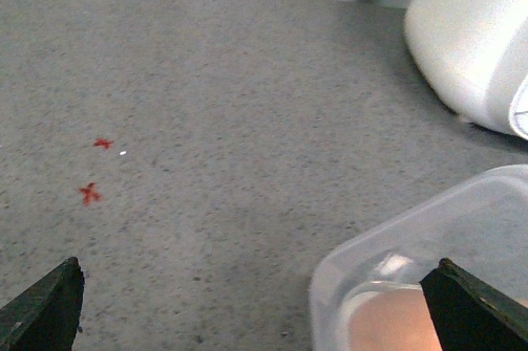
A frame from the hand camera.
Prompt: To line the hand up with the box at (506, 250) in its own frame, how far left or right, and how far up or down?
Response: Move the gripper 0.181 m to the right and 0.103 m down.

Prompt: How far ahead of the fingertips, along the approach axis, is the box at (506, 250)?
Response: About 0.136 m along the axis.

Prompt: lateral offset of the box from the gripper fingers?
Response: About 0.181 m to the right.

